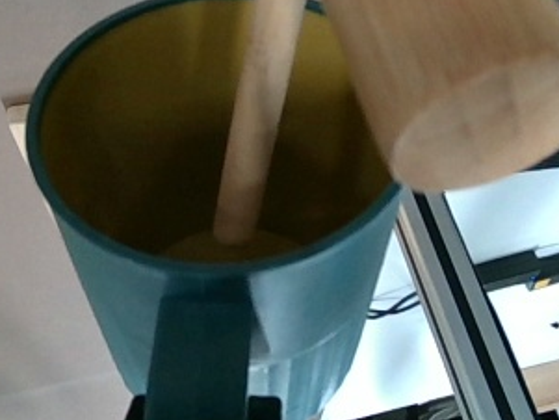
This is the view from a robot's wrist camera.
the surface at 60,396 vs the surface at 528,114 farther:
the surface at 60,396
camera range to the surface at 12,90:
467 mm
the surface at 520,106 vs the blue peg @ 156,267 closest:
blue peg not found
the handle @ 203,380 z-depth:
126 mm
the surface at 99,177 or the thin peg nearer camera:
the thin peg
